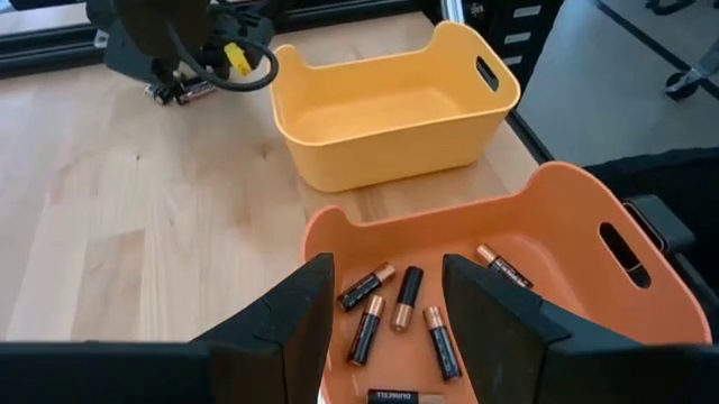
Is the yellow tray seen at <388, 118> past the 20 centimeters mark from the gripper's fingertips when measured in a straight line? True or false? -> true
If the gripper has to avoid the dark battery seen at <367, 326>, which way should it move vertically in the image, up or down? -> up
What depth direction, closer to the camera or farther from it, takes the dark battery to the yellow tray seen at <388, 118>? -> farther
